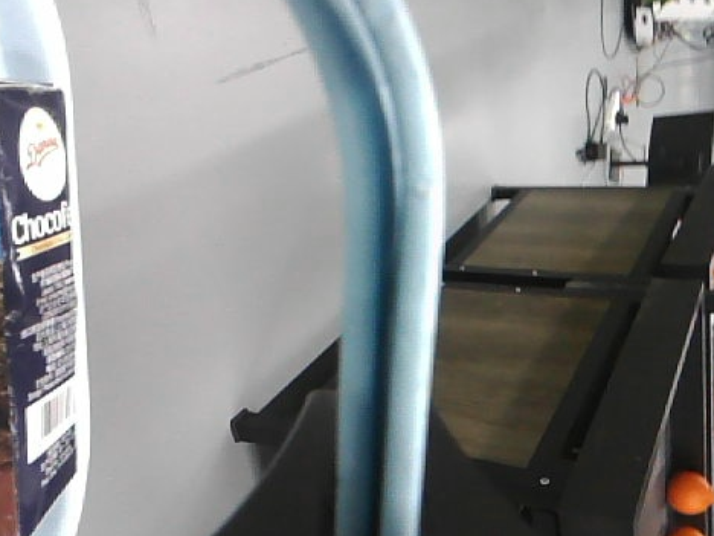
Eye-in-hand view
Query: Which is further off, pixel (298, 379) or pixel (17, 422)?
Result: pixel (298, 379)
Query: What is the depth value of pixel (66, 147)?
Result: 0.22 metres
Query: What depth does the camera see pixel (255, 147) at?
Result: 1.47 metres
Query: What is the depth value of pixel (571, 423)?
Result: 1.28 metres
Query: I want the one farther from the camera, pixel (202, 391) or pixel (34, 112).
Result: pixel (202, 391)
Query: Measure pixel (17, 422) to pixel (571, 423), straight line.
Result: 1.17 metres
